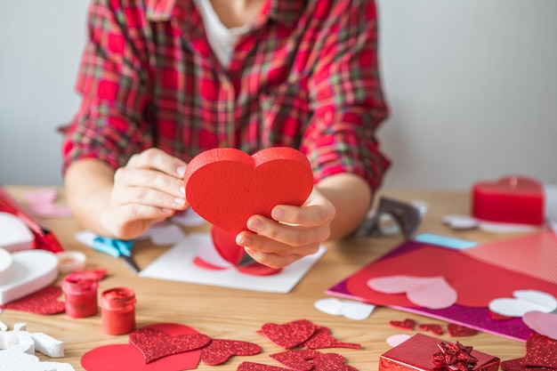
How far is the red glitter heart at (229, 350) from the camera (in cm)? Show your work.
Edges: (201, 352), (260, 352)
Real span ≈ 6.3 cm
Apparent span = 260 - 201 = 59 px
Focal length ≈ 680 px
Depth = focal length * real span / apparent span = 680 * 6.3 / 59 = 72.6 cm
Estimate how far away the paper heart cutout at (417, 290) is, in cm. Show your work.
Edges: (367, 286), (456, 290)
Real span ≈ 11.6 cm
Apparent span = sqrt((456 - 367)^2 + (290 - 286)^2) = 89 px
Depth = focal length * real span / apparent span = 680 * 11.6 / 89 = 88.6 cm
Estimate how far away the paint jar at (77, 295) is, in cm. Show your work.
Edges: (79, 271), (79, 318)
Real span ≈ 5.4 cm
Apparent span = 318 - 271 = 47 px
Depth = focal length * real span / apparent span = 680 * 5.4 / 47 = 78.1 cm
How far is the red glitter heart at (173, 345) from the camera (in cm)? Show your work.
Edges: (142, 353), (207, 336)
Real span ≈ 7.2 cm
Apparent span = sqrt((207 - 142)^2 + (353 - 336)^2) = 67 px
Depth = focal length * real span / apparent span = 680 * 7.2 / 67 = 73.1 cm
